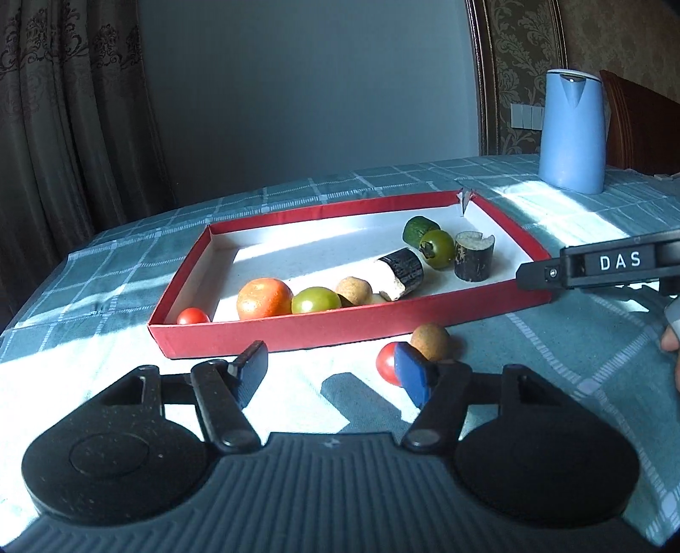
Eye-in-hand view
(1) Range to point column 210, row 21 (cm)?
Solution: 85.1 centimetres.
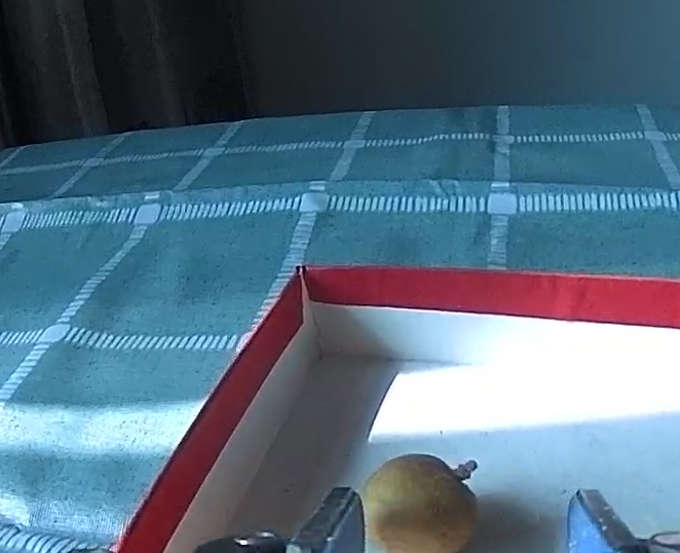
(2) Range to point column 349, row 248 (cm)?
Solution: 34.3 centimetres.
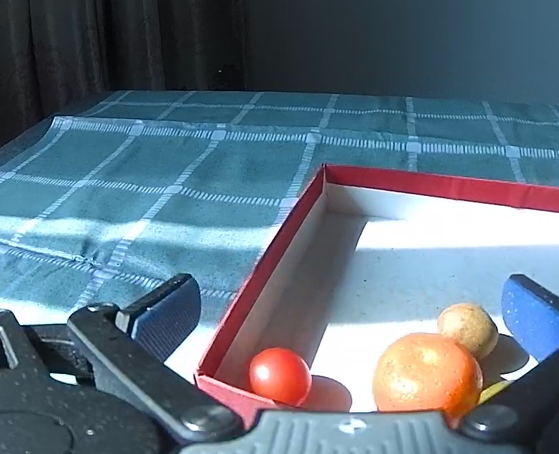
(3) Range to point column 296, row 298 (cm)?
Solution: 25.8 centimetres.
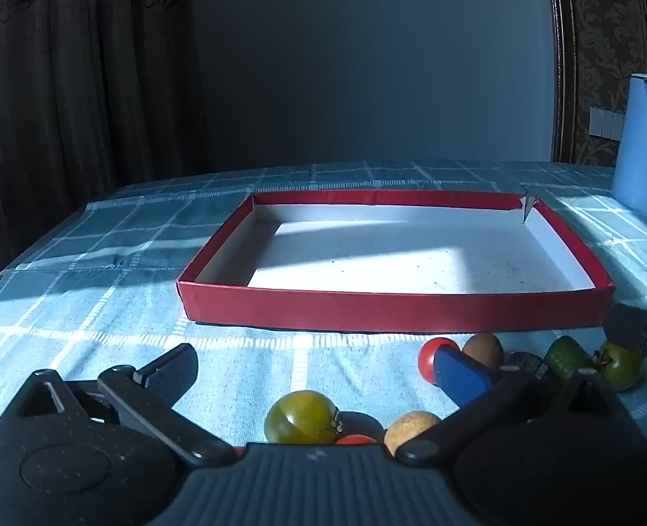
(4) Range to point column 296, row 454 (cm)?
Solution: 5.9 centimetres.
